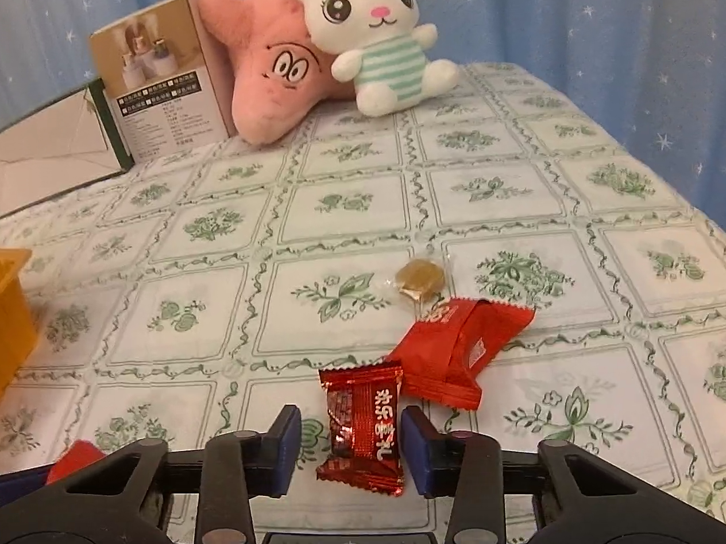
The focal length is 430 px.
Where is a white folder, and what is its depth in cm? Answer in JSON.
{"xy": [47, 157], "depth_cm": 43.1}
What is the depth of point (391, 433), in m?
0.16
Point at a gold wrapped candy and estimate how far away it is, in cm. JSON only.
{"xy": [419, 276], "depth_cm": 22.2}
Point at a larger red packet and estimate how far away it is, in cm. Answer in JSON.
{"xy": [451, 352], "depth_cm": 16.4}
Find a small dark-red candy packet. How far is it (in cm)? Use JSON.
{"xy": [364, 421], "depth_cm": 16.0}
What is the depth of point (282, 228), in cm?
28.5
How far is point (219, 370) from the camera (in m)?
0.21
